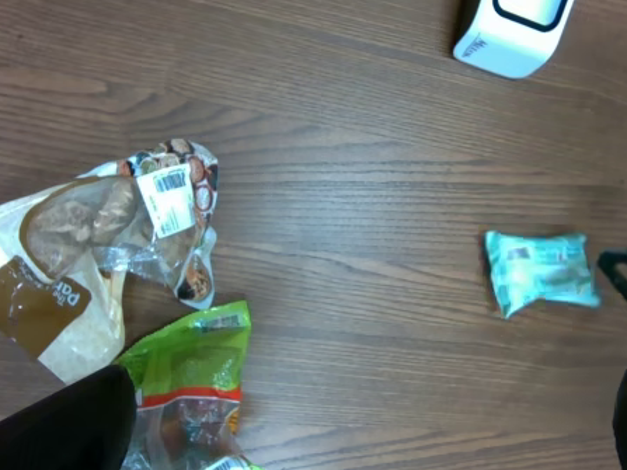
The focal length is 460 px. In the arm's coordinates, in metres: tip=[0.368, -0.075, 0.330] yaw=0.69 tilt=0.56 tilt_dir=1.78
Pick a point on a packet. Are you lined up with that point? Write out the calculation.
Packet: pixel (539, 265)
Going straight down, the gripper lands at: (264, 280)
Offset right in the image: about 0.283 m
Offset up in the image: about 0.013 m
Image right, in the arm's axes = (cos(yaw), sin(yaw)) = (cos(0.69), sin(0.69)) = (0.771, 0.637)
Image up, in the arm's axes = (-sin(yaw), cos(yaw)) = (-0.637, 0.771)
Move = offset right * image right + offset up * image up = 0.283 * (0.771, 0.637) + 0.013 * (-0.637, 0.771) = (0.210, 0.190) m
New position = tip + move = (0.368, -0.075) + (0.210, 0.190) = (0.578, 0.115) m
Distance to move = sqrt(0.210^2 + 0.190^2) = 0.283 m
Lined up (within 0.02 m)? 0.283 >= 0.02, so no
